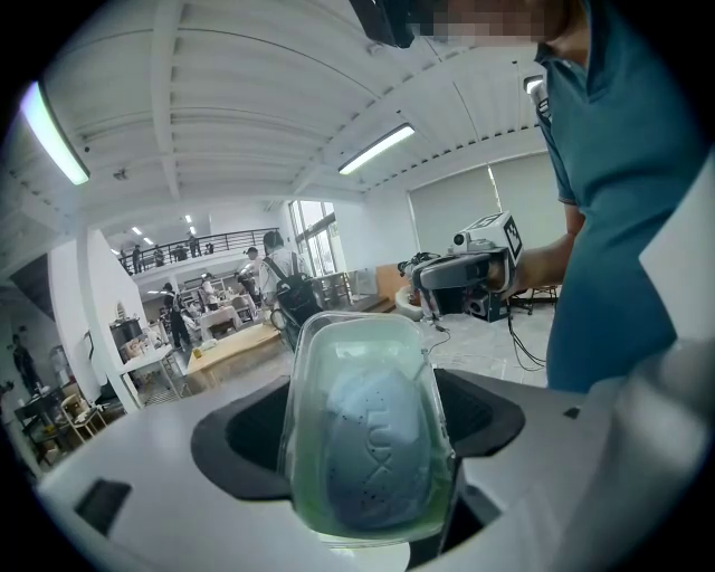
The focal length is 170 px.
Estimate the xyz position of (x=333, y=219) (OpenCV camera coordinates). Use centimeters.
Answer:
(-84.4, -217.9, 511.7)

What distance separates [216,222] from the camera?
210.17 inches

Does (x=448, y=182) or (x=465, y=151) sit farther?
(x=448, y=182)

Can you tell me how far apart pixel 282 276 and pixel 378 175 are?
3042 millimetres

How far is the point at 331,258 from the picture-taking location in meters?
5.778

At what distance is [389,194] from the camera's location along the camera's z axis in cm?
347.8

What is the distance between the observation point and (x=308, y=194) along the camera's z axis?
9.271ft

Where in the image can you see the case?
(364,346)

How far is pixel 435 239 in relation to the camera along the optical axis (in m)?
3.302

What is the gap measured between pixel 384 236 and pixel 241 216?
6342mm

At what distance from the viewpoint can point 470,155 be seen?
2177 millimetres

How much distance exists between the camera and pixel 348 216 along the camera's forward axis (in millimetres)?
4441

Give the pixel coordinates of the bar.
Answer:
(369, 457)

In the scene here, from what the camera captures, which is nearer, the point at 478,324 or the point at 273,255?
the point at 273,255

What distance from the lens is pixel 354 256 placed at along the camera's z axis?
15.461 ft

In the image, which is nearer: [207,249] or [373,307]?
[373,307]

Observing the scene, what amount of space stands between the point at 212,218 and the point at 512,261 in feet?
27.575

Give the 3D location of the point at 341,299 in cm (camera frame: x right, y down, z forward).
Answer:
(-49.1, 32.7, 439.8)

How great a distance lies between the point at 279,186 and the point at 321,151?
95.0 cm
